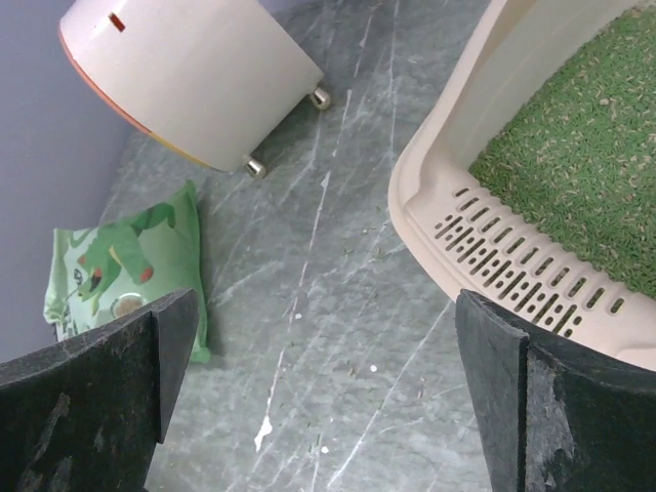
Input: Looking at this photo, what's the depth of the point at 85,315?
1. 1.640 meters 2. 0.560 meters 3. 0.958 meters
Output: 2. 0.560 meters
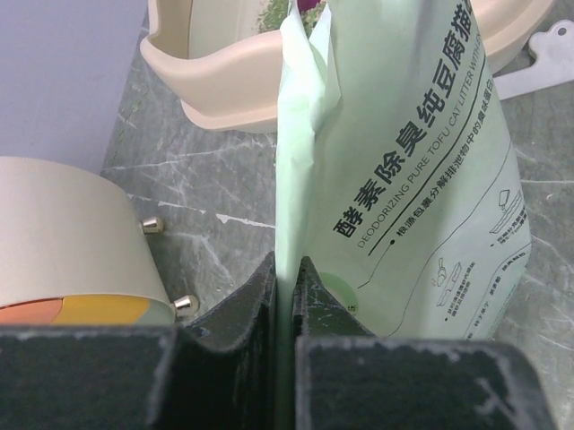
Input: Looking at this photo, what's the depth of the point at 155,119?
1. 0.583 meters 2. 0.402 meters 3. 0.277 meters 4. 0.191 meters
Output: 1. 0.583 meters
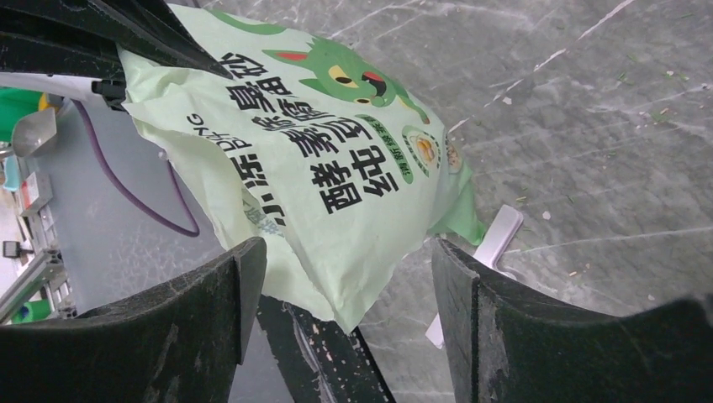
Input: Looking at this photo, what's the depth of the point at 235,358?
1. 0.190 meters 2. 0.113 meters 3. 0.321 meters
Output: 2. 0.113 meters
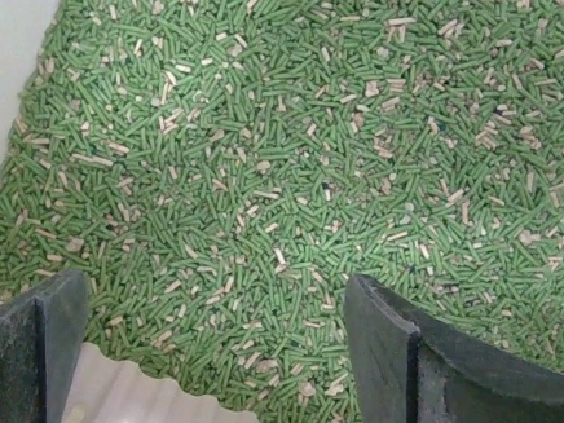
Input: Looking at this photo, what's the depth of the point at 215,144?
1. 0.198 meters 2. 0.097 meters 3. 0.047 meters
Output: 1. 0.198 meters
